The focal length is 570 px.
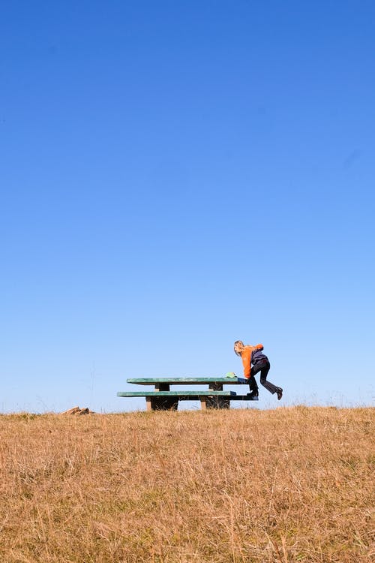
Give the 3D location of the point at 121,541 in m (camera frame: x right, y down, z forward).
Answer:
(-0.60, 2.38, 5.19)

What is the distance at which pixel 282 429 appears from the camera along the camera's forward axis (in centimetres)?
966

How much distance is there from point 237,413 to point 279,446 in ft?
13.9

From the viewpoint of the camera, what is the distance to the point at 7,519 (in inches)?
237

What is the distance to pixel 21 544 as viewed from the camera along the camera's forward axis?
5434mm

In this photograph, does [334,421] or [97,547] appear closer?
[97,547]

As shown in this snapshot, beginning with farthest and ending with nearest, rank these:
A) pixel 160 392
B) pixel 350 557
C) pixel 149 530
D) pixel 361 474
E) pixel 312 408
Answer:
1. pixel 160 392
2. pixel 312 408
3. pixel 361 474
4. pixel 149 530
5. pixel 350 557

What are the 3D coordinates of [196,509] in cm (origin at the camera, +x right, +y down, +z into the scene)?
(10, 231, 575)

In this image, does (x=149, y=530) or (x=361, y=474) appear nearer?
(x=149, y=530)

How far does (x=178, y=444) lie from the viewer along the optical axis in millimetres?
8883

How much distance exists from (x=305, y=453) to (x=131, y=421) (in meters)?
4.72

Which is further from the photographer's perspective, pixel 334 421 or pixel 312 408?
pixel 312 408

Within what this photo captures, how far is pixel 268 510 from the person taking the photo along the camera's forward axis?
17.8 feet

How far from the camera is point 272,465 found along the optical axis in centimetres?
721

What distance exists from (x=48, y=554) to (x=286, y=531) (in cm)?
215

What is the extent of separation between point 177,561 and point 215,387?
10.5 m

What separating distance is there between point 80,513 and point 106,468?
5.52 feet

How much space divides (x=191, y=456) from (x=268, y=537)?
2992mm

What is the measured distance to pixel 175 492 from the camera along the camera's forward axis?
6.38 metres

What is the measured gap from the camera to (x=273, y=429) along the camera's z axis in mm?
9703

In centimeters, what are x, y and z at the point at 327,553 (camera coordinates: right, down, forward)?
(114, 222, 462)

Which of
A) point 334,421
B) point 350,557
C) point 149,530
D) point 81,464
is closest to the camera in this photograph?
point 350,557

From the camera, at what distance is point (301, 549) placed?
15.3ft
